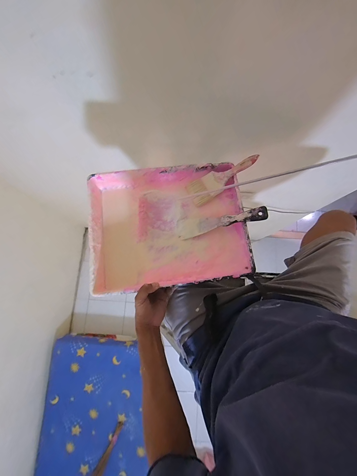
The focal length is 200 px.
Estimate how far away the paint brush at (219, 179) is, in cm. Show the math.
Edge pixels: (187, 193), (259, 155)
Actual span across the view: about 19.6 cm
Apparent span = sqrt((259 - 187)^2 + (193 - 155)^2) = 81 px
Depth = focal length * actual span / apparent span = 200 * 19.6 / 81 = 48.4 cm
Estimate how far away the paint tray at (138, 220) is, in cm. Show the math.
Edge pixels: (88, 242), (246, 224)
Actual span across the view: about 38.4 cm
Apparent span = sqrt((246 - 88)^2 + (242 - 224)^2) = 159 px
Depth = focal length * actual span / apparent span = 200 * 38.4 / 159 = 48.3 cm
